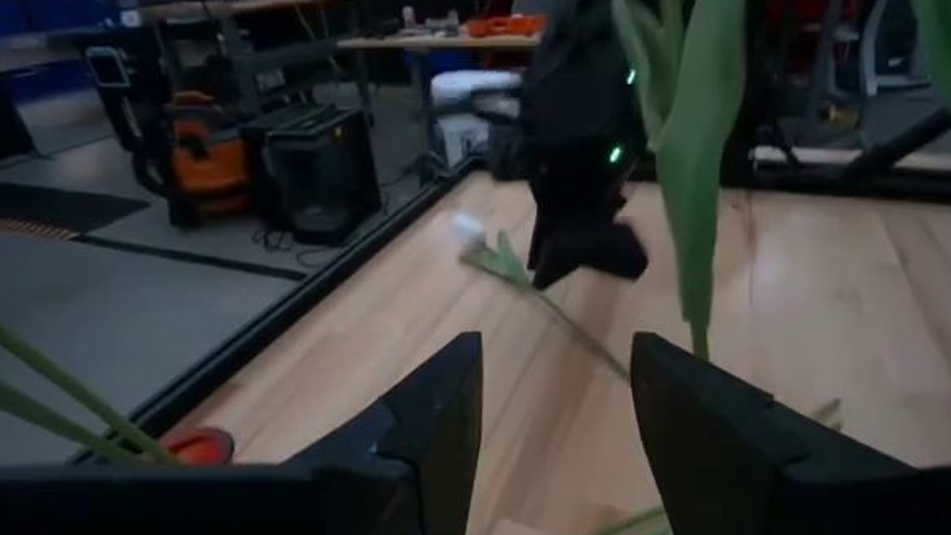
To line the gripper up with the green stem located at (104, 413), it needs to move 6.2 inches left.
Aligning the fingers with the green stem located at (104, 413), as seen in the wrist camera, takes a vertical move of 2.3 inches down.
